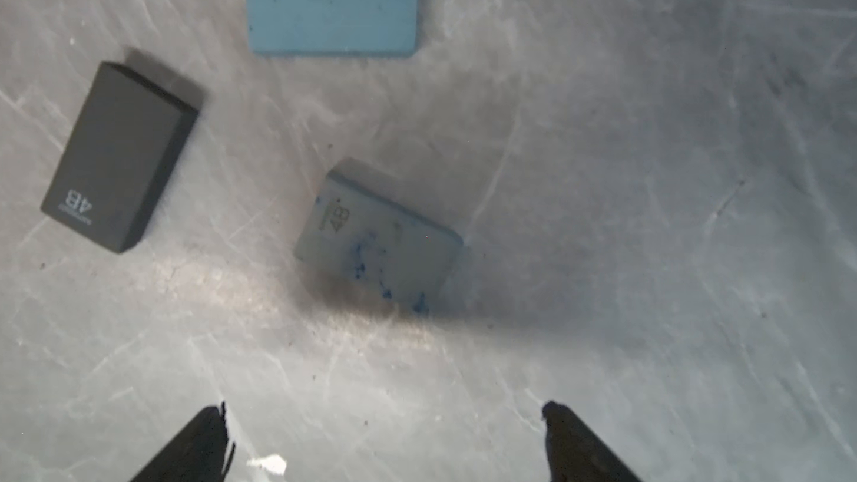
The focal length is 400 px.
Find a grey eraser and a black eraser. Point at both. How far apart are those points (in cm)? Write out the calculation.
Grey eraser: pixel (364, 238), depth ≈ 11.4 cm
Black eraser: pixel (132, 128), depth ≈ 10.7 cm
Offset in the image plane ≈ 6.8 cm
Depth offset = 11.4 - 10.7 = 0.7 cm
Straight-line distance = √(offset in the image plane² + depth offset²) = √(6.8² + 0.7²) = 6.8 cm
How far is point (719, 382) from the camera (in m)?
0.14
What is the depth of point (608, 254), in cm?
12.6
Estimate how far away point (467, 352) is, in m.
0.13
